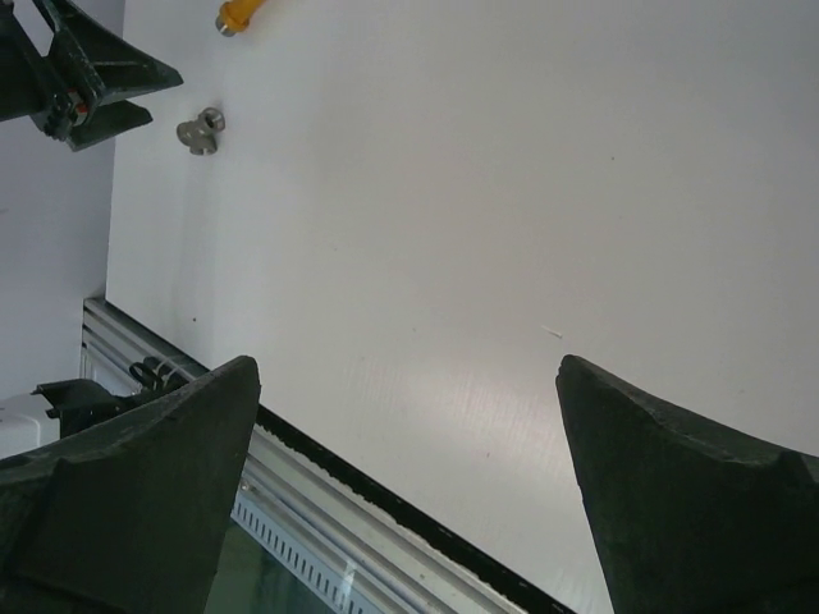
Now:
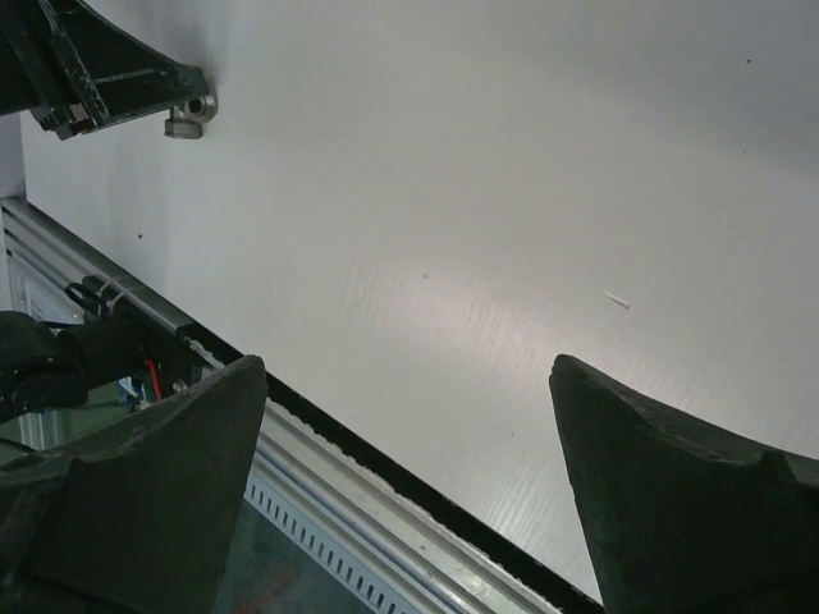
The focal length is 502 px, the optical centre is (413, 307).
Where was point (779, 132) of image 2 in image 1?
[637, 203]
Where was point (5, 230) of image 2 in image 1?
[83, 326]
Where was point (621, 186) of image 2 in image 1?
[544, 248]
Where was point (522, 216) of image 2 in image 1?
[480, 276]
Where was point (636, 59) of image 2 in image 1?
[543, 163]
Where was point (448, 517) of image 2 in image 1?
[441, 542]
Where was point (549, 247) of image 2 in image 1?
[500, 297]
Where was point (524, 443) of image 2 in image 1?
[496, 461]
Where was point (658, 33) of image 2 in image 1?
[554, 147]
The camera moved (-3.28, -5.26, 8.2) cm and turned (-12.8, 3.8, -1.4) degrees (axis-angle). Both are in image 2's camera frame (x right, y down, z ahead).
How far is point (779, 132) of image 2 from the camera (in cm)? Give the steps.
Same point in image 1: (637, 203)
Lens distortion: small
With the camera's turn undone = (637, 203) rotated by (12.8, -3.8, 1.4) degrees = (617, 89)
Disparity in x = 617 - 779 = -162 px
Pixels from centre = 617 - 413 = 204 px
Depth = (focal length * move right - pixels from centre * move ahead) / disparity = (502 * (-3.28) - 204 * 8.2) / (-162) = (-1646.56 - 1672.8) / (-162) = -3319.36 / (-162) = 20.5 cm
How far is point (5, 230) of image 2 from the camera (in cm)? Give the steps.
Same point in image 1: (83, 326)
Lens distortion: small
With the camera's turn undone = (83, 326) rotated by (12.8, -3.8, 1.4) degrees = (27, 202)
Disparity in y = 202 - 230 = -28 px
Pixels from centre = 202 - 307 = -105 px
Depth = (focal length * move down - pixels from centre * move ahead) / disparity = (502 * (-5.26) - (-105) * 8.2) / (-28) = (-2640.52 - (-861)) / (-28) = -1779.52 / (-28) = 63.6 cm
